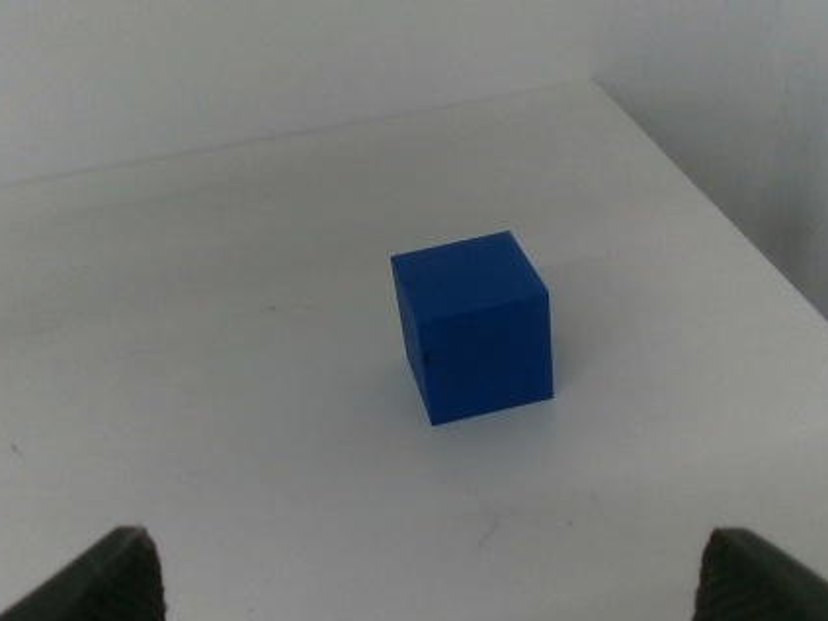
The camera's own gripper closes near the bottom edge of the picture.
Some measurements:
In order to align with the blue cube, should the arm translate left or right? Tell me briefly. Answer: From what I can see, right.
